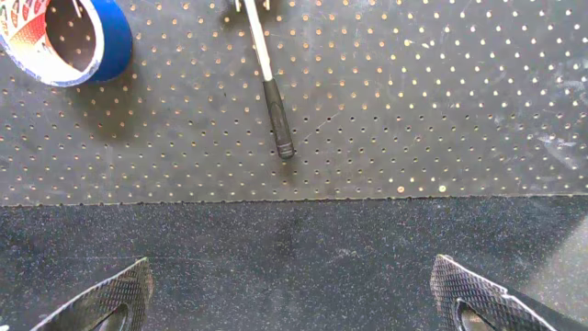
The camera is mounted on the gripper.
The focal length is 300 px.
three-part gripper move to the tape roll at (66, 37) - 9.1 inches left, then 1.9 inches up, then 9.8 inches forward.
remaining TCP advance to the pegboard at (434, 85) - 9.9 inches.
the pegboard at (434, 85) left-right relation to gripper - Right.
